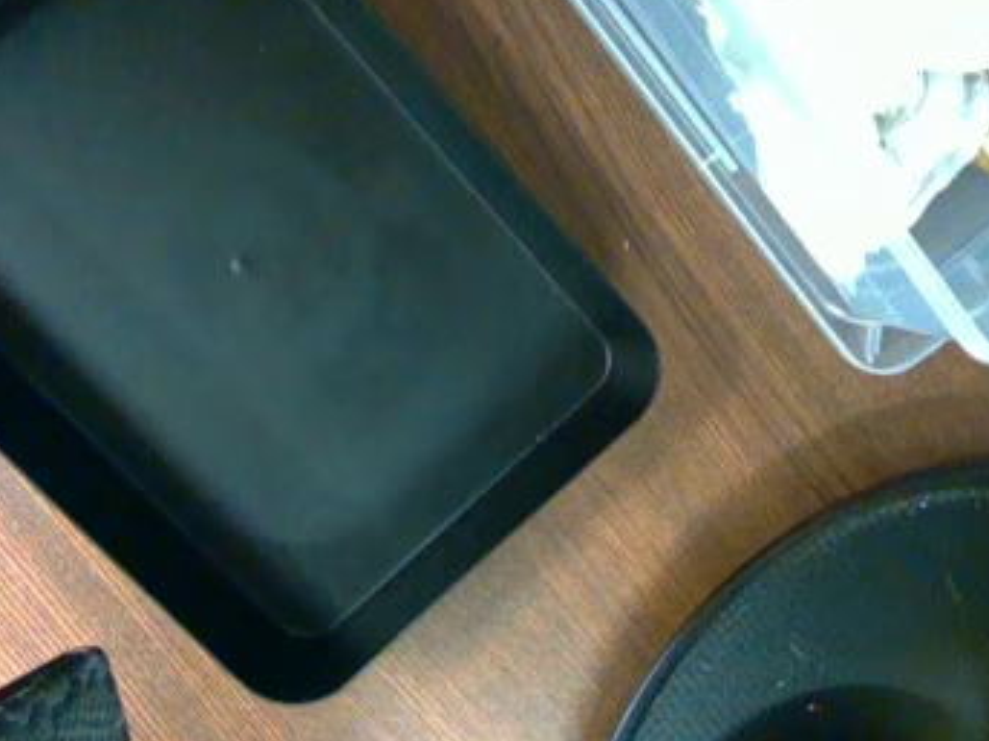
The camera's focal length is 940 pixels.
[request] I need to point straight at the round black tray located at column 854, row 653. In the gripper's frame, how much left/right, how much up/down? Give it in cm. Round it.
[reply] 11 centimetres right; 21 centimetres down
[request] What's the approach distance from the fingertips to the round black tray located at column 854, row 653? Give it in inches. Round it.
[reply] approximately 9 inches
